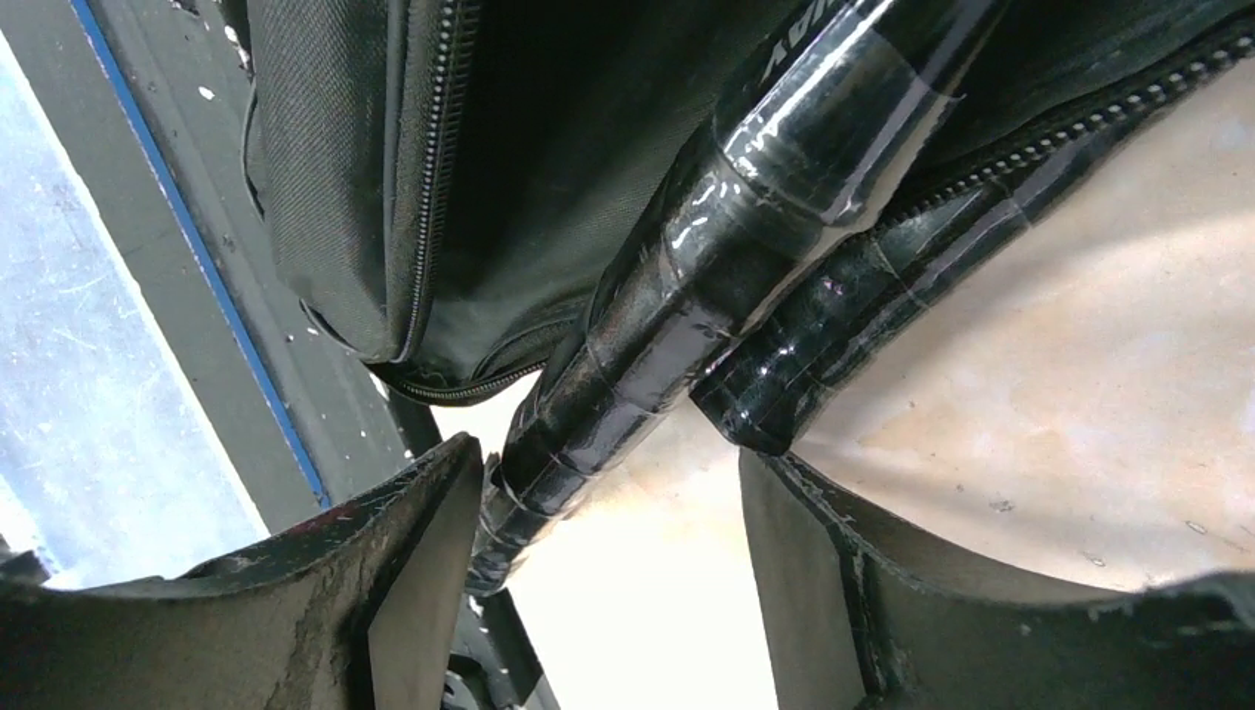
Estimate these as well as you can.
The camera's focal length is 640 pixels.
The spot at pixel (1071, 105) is 22 mm above the work surface.
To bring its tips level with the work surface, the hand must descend 16 mm.
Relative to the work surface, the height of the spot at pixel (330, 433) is 0 mm.
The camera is 124 mm above the work surface.
